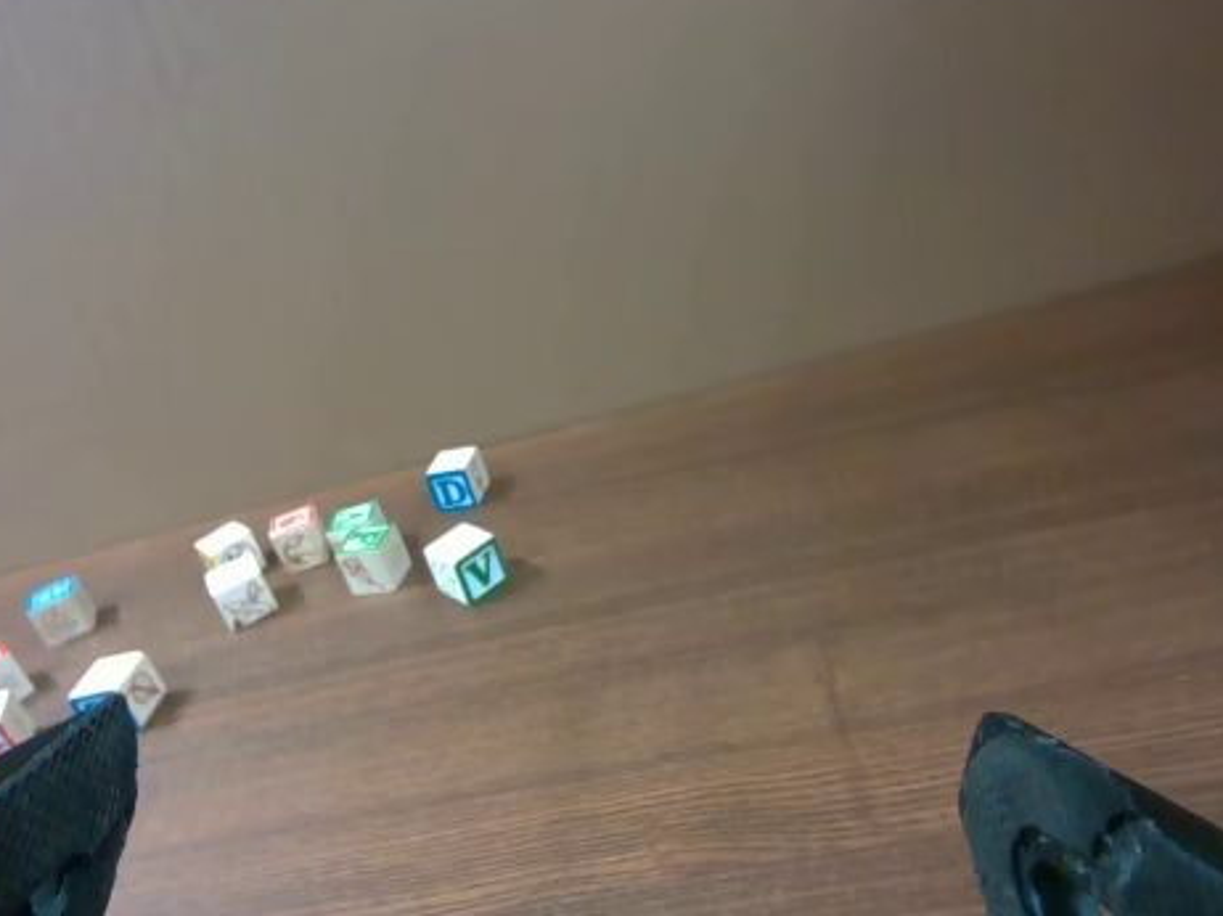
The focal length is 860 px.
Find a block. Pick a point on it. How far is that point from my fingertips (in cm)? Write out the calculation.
Where the fingertips would meet: at (548, 753), depth ≈ 9.5 cm
Block: at (120, 676), depth ≈ 43.9 cm
Forward = object depth - fingertip depth = 43.9 - 9.5 = 34.4 cm
Right of the fingertips ≈ -22.1 cm
Down from the fingertips ≈ 8.8 cm
Distance = sqrt(forward^2 + right^2 + down^2) = sqrt(34.4^2 + (-22.1)^2 + 8.8^2) = 41.8 cm
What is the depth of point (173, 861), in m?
0.352
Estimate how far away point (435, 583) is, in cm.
48.6
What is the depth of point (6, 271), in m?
0.584
